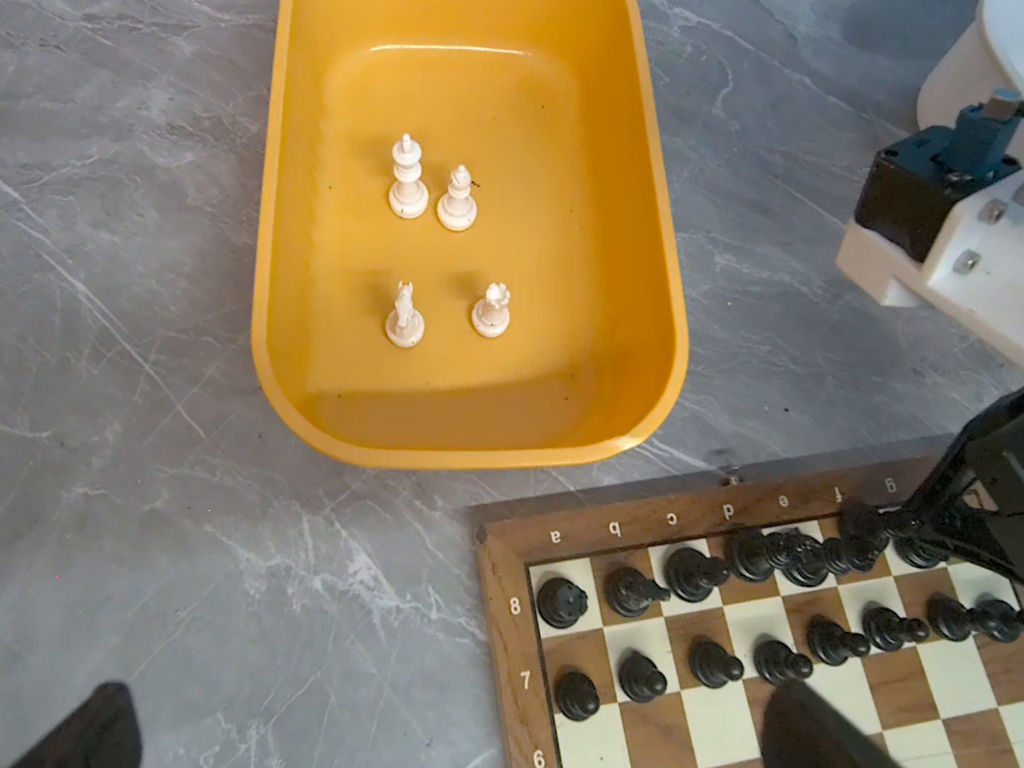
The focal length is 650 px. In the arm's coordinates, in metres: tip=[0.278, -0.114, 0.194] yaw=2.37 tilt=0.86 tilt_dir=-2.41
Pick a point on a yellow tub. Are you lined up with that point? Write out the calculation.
Yellow tub: at (273, 185)
Where the gripper would land if it went straight down: (411, 666)
Offset right in the picture ≈ -0.060 m
Offset up in the picture ≈ 0.165 m
Picture right, in the arm's axes = (cos(yaw), sin(yaw)) = (cos(2.37), sin(2.37)) = (-0.717, 0.697)
Picture up, in the arm's axes = (-sin(yaw), cos(yaw)) = (-0.697, -0.717)
Move = offset right * picture right + offset up * picture up = -0.060 * (-0.717, 0.697) + 0.165 * (-0.697, -0.717) = (-0.072, -0.160) m
Goal = tip + move = (0.278, -0.114) + (-0.072, -0.160) = (0.206, -0.274) m
Length of the move = sqrt((-0.072)^2 + (-0.160)^2) = 0.175 m
Lined up (within 0.02 m)? 0.175 >= 0.02, so no
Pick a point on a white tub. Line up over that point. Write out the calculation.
White tub: at (993, 13)
Where the gripper would land if it went straight down: (411, 666)
Offset right in the picture ≈ 0.300 m
Offset up in the picture ≈ 0.293 m
Picture right, in the arm's axes = (cos(yaw), sin(yaw)) = (cos(2.37), sin(2.37)) = (-0.717, 0.697)
Picture up, in the arm's axes = (-sin(yaw), cos(yaw)) = (-0.697, -0.717)
Move = offset right * picture right + offset up * picture up = 0.300 * (-0.717, 0.697) + 0.293 * (-0.697, -0.717) = (-0.419, -0.001) m
Goal = tip + move = (0.278, -0.114) + (-0.419, -0.001) = (-0.141, -0.115) m
Length of the move = sqrt((-0.419)^2 + (-0.001)^2) = 0.419 m
Lined up before the move (within 0.02 m)? 0.419 >= 0.02, so no
